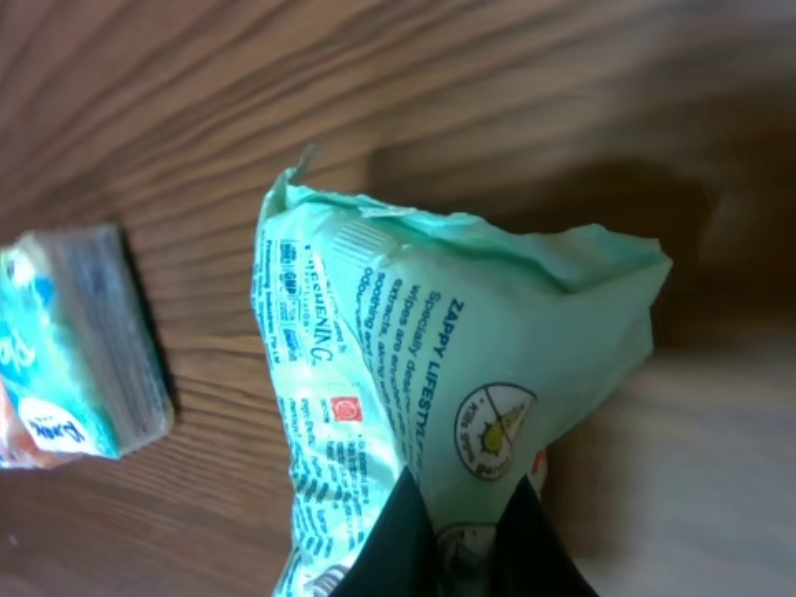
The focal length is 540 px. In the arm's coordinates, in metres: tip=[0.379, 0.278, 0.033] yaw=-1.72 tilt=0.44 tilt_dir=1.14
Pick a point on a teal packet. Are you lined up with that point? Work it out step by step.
Teal packet: pixel (48, 284)
Going straight down, the gripper lands at: (544, 404)
Offset right in the picture: about -0.148 m
Offset up in the picture: about 0.016 m
Picture right, in the arm's axes = (cos(yaw), sin(yaw)) = (cos(-1.72), sin(-1.72)) = (-0.149, -0.989)
Picture up, in the arm's axes = (-sin(yaw), cos(yaw)) = (0.989, -0.149)
Move = offset right * picture right + offset up * picture up = -0.148 * (-0.149, -0.989) + 0.016 * (0.989, -0.149) = (0.038, 0.144) m
Target = tip + move = (0.379, 0.278) + (0.038, 0.144) = (0.417, 0.422) m
Distance to move = sqrt(0.038^2 + 0.144^2) = 0.149 m
Lined up (within 0.02 m)? 0.149 >= 0.02, so no
